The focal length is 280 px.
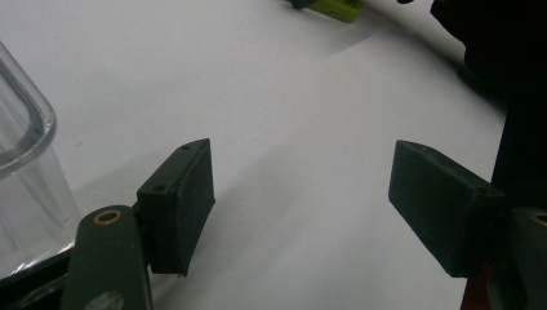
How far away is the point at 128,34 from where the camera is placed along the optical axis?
16.6 cm

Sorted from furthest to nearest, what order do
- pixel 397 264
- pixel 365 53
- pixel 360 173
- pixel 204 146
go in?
pixel 365 53 → pixel 360 173 → pixel 397 264 → pixel 204 146

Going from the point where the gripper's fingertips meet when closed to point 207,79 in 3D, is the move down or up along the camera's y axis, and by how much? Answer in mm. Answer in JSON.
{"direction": "up", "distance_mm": 48}

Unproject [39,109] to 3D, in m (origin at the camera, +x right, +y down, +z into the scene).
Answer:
(-0.105, -0.021, 0.124)

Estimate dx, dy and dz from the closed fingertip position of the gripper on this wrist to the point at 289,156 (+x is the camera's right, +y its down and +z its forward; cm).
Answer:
(-0.1, -0.1, 5.1)

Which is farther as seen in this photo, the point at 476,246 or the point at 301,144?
the point at 301,144

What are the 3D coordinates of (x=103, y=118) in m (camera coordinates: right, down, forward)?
(-0.081, -0.018, 0.133)

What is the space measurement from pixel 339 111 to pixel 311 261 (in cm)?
10.9

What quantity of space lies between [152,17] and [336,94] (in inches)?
5.33

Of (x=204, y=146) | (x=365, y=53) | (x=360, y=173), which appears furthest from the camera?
(x=365, y=53)

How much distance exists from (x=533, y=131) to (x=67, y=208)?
38.3cm

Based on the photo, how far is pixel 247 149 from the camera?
154 millimetres

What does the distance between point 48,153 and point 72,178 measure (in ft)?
0.052

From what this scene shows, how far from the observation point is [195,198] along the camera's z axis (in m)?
0.081

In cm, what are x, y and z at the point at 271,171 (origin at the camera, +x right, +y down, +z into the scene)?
(-0.1, 0.9, 15.2)

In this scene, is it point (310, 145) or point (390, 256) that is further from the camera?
point (310, 145)

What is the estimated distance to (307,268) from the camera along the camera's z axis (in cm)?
13.1

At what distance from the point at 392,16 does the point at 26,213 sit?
366 millimetres

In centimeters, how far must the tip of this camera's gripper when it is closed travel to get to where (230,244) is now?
4.9

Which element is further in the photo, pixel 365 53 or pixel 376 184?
pixel 365 53

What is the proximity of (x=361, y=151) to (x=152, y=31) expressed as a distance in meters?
0.154

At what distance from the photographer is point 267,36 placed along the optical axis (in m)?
0.214

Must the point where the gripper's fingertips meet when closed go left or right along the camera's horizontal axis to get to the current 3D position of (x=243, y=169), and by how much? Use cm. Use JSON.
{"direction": "left", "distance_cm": 2.6}

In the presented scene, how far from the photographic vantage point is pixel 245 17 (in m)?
0.217

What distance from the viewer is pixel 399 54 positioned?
27.9 centimetres

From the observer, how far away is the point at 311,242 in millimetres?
139

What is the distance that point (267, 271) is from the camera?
0.407ft
